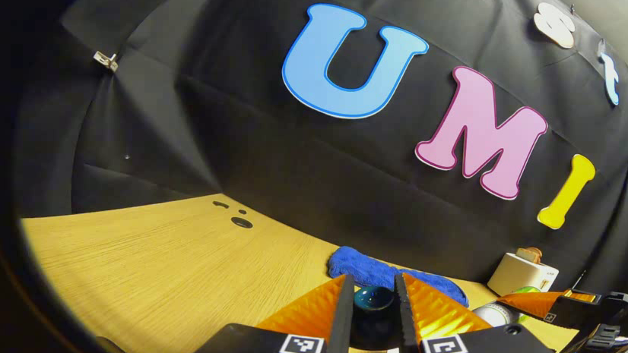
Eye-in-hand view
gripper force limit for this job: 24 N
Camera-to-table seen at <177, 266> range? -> 28.7 centimetres
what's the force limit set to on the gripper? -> 24 N
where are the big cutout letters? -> They're on the black sheet behind the table.
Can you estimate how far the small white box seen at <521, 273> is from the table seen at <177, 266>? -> 78.8 centimetres
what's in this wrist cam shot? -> A gripper with orange fingers holds a dark round object over a wooden table, with a blue cloth behind it and big colourful letters on a black backdrop.
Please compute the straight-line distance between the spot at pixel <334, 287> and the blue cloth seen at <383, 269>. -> 42.7 centimetres
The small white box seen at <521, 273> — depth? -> 43.7 centimetres
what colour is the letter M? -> It's pink.
